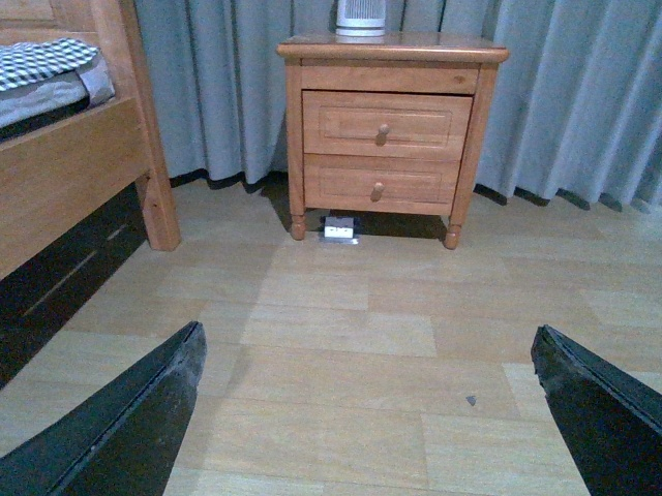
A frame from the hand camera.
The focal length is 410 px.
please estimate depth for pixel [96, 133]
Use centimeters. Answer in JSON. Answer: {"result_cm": 73.7}
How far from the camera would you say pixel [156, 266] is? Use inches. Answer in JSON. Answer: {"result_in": 40.5}
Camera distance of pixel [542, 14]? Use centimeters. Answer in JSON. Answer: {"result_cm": 103.6}
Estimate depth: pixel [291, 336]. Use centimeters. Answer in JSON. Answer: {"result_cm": 82.6}
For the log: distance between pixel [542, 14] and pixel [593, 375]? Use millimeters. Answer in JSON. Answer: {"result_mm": 1243}
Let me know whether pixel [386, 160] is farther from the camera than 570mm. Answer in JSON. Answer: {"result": true}
